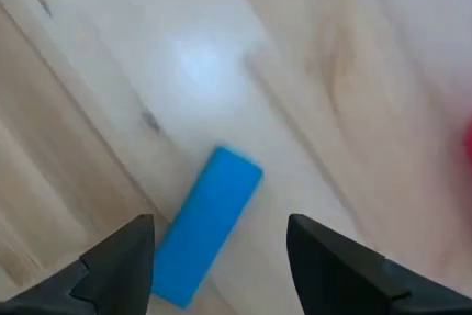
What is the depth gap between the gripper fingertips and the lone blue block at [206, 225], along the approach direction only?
51 mm
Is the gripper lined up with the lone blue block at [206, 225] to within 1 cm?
No
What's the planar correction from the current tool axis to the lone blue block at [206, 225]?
Left 3 mm; down 27 mm
